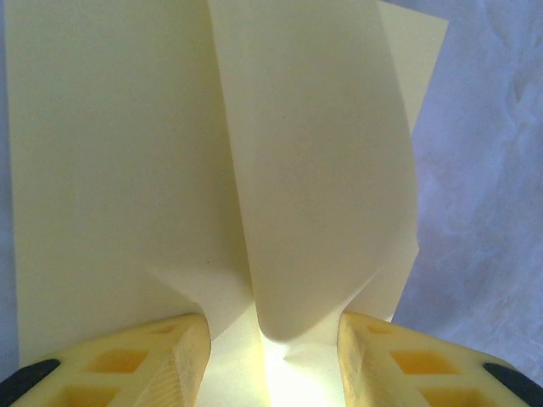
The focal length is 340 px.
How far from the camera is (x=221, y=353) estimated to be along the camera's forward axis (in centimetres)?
9.8

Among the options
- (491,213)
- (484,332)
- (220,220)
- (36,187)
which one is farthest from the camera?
(484,332)

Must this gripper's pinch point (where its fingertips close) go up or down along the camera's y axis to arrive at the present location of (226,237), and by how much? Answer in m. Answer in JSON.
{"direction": "up", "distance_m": 0.026}

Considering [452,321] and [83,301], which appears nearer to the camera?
[83,301]

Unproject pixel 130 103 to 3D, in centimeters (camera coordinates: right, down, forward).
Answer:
(-2.6, -2.0, 6.5)

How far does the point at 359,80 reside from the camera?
93 millimetres

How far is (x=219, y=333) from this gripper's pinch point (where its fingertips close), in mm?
14

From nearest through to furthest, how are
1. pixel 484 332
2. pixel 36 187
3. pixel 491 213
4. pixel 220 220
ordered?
pixel 36 187 < pixel 220 220 < pixel 491 213 < pixel 484 332

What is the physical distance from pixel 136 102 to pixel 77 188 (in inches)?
0.80

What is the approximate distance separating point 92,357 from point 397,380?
0.06 metres

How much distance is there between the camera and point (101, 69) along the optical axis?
0.06m

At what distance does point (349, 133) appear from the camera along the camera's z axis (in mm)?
97

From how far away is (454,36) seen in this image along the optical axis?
106 mm

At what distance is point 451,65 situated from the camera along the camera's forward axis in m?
0.11

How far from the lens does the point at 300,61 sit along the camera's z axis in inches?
3.22

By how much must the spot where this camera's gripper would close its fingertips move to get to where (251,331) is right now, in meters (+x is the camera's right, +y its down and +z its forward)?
(-0.005, 0.004, 0.007)

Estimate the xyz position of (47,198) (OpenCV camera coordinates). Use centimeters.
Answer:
(-4.2, -0.1, 6.3)

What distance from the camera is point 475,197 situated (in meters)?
0.15

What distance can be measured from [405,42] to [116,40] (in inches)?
3.11

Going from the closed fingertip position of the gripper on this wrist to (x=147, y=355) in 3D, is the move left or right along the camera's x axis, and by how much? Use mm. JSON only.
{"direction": "left", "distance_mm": 25}

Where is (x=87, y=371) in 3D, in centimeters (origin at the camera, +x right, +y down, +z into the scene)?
(-3.3, 3.1, 6.1)

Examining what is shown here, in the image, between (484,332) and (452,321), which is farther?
(484,332)

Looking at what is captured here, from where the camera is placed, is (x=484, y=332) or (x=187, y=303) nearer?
(x=187, y=303)

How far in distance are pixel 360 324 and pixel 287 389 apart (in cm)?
5.4

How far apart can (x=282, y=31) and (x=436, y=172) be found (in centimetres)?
8.3

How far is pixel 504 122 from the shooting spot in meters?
0.14

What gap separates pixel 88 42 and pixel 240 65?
0.098 ft
